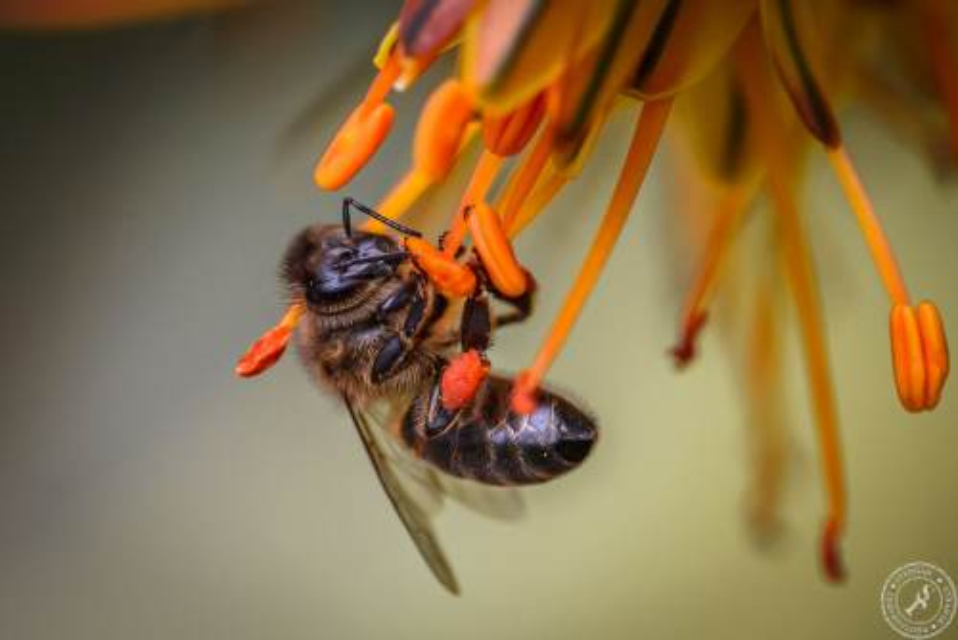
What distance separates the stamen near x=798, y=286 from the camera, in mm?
I'd say 102mm.
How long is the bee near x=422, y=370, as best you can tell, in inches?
Maybe 0.5in.
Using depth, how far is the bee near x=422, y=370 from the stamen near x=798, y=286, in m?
Looks like 0.014m.
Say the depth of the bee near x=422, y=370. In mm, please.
About 100mm from the camera.
